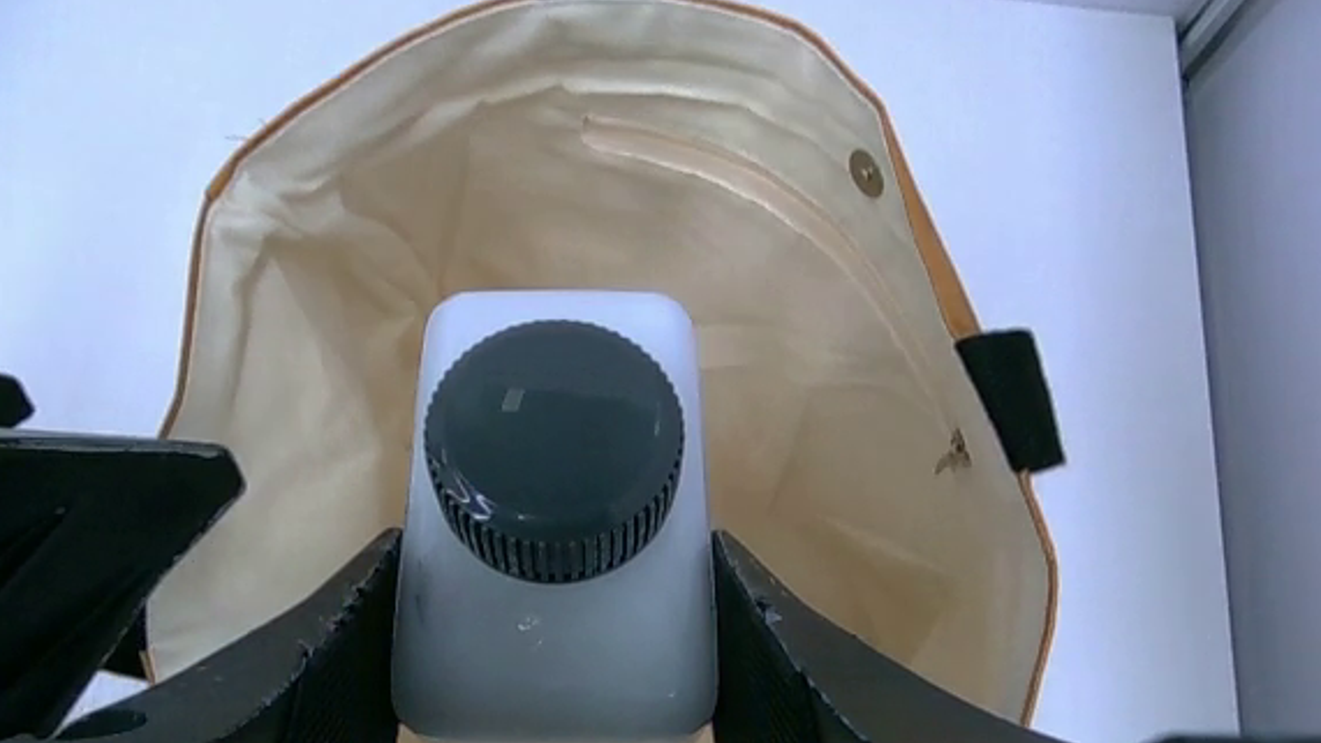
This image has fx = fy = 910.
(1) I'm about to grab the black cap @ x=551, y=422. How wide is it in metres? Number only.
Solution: 0.034
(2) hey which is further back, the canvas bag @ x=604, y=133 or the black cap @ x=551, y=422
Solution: canvas bag
